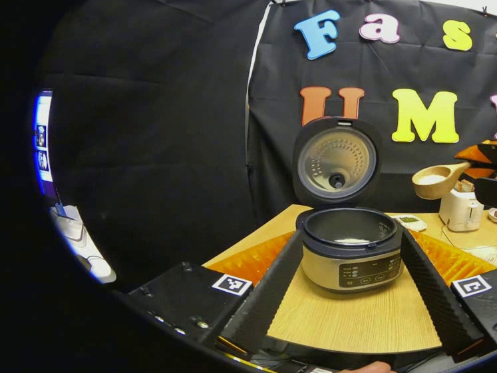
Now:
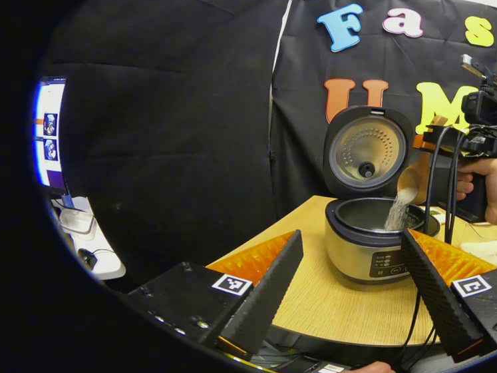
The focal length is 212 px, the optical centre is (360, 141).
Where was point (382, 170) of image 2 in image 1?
[352, 181]
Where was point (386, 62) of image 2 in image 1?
[362, 69]
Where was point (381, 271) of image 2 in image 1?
[350, 281]
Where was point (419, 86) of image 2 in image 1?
[395, 92]
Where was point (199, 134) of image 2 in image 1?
[178, 144]
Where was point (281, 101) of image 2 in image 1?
[258, 110]
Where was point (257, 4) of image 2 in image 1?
[235, 12]
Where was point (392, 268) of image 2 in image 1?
[361, 279]
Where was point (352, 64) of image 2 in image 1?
[329, 71]
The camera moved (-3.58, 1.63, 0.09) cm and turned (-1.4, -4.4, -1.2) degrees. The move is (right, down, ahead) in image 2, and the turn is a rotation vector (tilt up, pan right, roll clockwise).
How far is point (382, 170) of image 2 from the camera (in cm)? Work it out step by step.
In image 1: (352, 181)
Lens distortion: too large to triangulate
Depth by eye ~ 52.7 cm
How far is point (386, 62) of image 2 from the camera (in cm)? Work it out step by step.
In image 1: (362, 69)
Lens distortion: too large to triangulate
Depth by eye ~ 100.0 cm
